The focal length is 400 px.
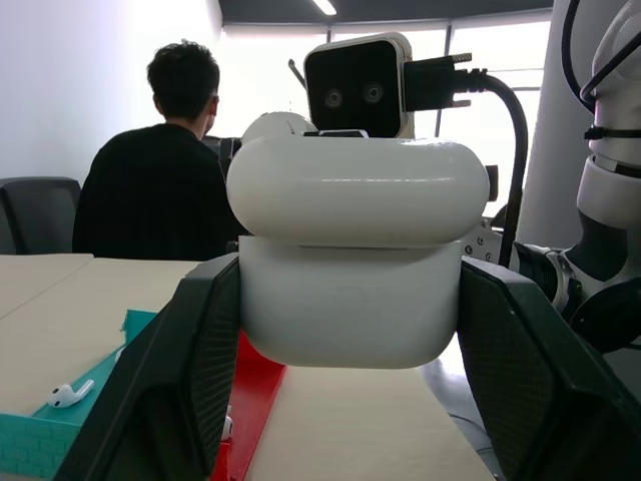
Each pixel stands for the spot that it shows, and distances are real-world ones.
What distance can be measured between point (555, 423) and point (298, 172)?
2.36 inches

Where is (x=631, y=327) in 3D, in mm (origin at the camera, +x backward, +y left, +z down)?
(-277, -222, 60)

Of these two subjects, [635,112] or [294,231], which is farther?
[635,112]

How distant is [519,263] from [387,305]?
0.779 ft

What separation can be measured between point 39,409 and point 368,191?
14.02 inches

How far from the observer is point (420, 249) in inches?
3.33

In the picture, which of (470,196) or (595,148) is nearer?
(470,196)

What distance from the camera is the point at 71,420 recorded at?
0.30m

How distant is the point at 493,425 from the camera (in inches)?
2.89

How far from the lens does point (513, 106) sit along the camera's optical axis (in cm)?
18.8

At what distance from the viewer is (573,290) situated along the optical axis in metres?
0.30

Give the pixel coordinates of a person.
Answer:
(154,191)

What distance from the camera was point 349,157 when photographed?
0.253 ft

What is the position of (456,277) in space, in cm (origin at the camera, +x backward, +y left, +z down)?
(-8.8, -3.0, 0.8)

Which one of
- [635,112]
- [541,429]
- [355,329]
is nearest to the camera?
[541,429]

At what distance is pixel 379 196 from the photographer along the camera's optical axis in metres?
0.07

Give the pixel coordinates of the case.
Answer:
[352,302]

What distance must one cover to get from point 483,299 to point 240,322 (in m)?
0.05

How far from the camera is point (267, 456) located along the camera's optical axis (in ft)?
0.92
